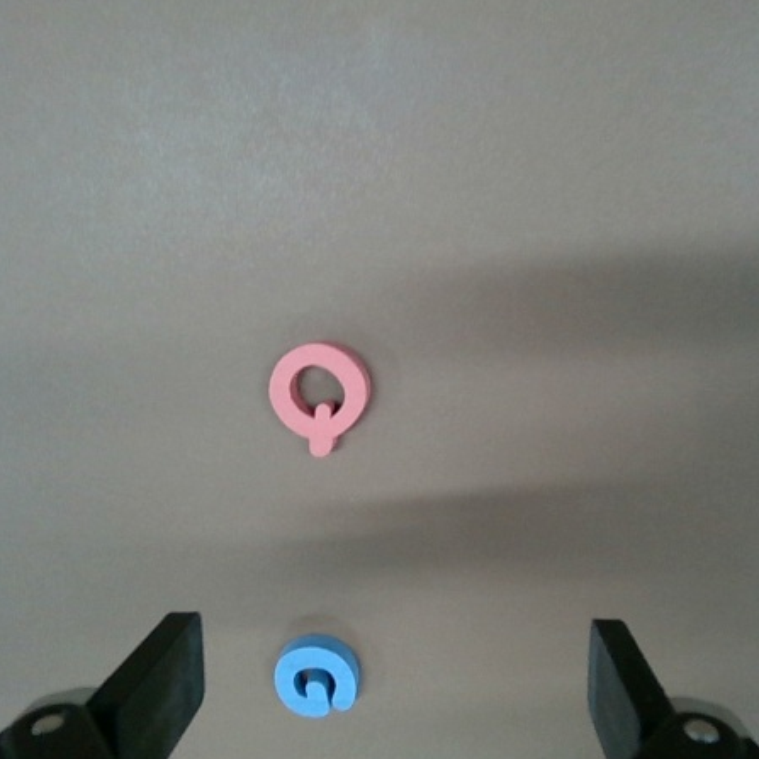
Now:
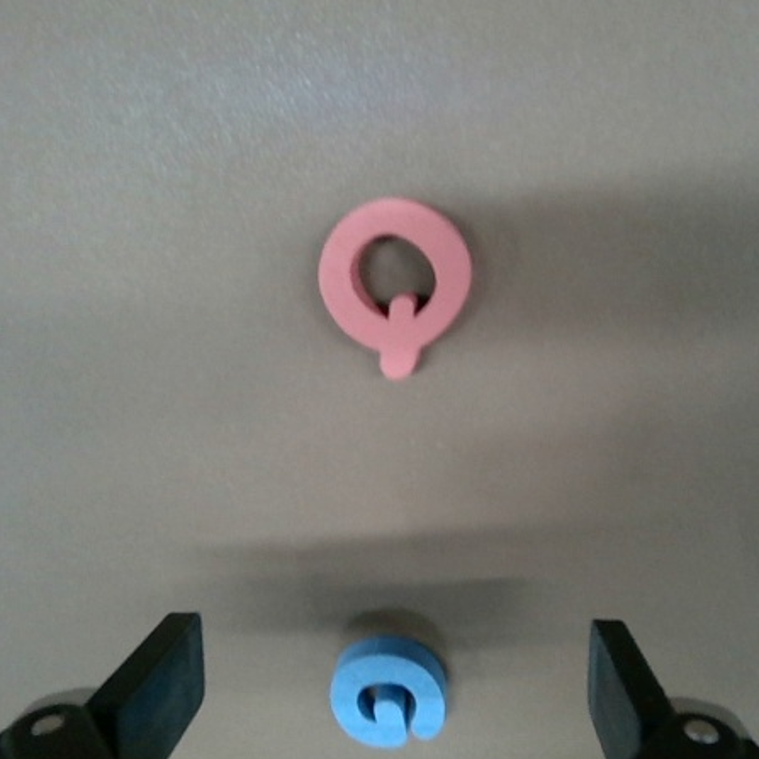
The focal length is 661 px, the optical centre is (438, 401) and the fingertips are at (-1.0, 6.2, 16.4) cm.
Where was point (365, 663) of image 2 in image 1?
[299, 653]
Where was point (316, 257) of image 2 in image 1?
[268, 375]
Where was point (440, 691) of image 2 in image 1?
[353, 675]
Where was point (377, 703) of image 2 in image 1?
[308, 684]
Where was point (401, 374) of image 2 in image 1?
[323, 454]
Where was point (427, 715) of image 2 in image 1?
[343, 693]
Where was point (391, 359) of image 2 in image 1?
[316, 444]
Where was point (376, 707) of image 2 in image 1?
[307, 686]
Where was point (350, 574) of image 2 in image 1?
[289, 588]
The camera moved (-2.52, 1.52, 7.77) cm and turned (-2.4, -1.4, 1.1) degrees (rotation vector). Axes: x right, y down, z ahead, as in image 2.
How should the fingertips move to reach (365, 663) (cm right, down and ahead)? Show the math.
Same point in image 1: (299, 653)
Lens distortion: small
With the camera's turn undone = (299, 653) rotated by (2.4, 1.4, -1.1) degrees = (322, 623)
Disparity in x = 322 − 365 = -43 px
Pixels from centre = 322 − 438 = -116 px
Depth = (focal length × move right − pixels from centre × move ahead) ÷ disparity = (661 × (-2.52) − (-116) × 7.77) ÷ (-43) = (-1665.72 − (-901.32)) ÷ (-43) = -764.4 ÷ (-43) = 17.8 cm
Right of the camera = (x − centre x) × depth ÷ focal length = (365 − 438) × 17.8 ÷ 661 = -2.0 cm
Down from the camera = (y − centre y) × depth ÷ focal length = (663 − 401) × 17.8 ÷ 661 = 7.1 cm
Offset = (right, down, depth) − fingertips = (-2.0, 7.1, 17.8) − (-1.0, 6.2, 16.4) = (-1.0, 0.9, 1.4) cm
Would the fingertips close on that exact spot? maybe
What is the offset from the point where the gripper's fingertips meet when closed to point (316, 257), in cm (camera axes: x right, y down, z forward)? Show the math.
Same point in image 1: (268, 375)
Lens distortion: small
With the camera's turn undone = (268, 375) rotated by (2.4, 1.4, -1.1) degrees = (284, 351)
Disparity in y = 351 − 257 = 94 px
Pixels from centre = 351 − 401 = -50 px
Depth = (focal length × move down − pixels from centre × move ahead) ÷ disparity = (661 × 1.52 − (-50) × 7.77) ÷ 94 = (1004.72 − (-388.5)) ÷ 94 = 1393.22 ÷ 94 = 14.8 cm
Right of the camera = (x − centre x) × depth ÷ focal length = (316 − 438) × 14.8 ÷ 661 = -2.7 cm
Down from the camera = (y − centre y) × depth ÷ focal length = (257 − 401) × 14.8 ÷ 661 = -3.2 cm
Offset = (right, down, depth) − fingertips = (-2.7, -3.2, 14.8) − (-1.0, 6.2, 16.4) = (-1.7, -9.4, -1.6) cm
Would the fingertips close on that exact spot? no
